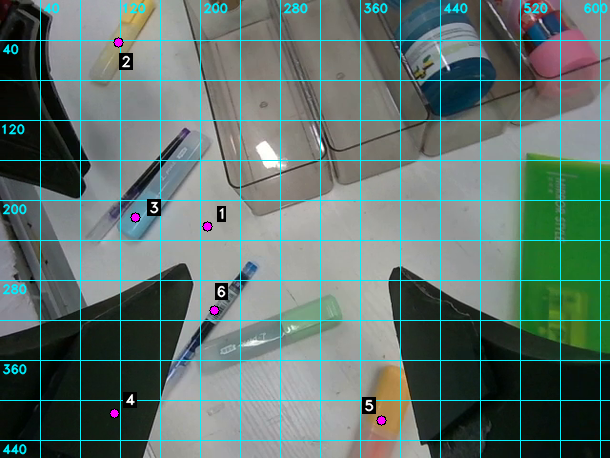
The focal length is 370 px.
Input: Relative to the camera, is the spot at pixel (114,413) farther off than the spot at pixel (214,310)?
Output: No.
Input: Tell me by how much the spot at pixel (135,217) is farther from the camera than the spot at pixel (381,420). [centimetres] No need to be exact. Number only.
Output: 8
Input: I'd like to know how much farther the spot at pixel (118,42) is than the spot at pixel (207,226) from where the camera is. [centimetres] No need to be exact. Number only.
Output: 8
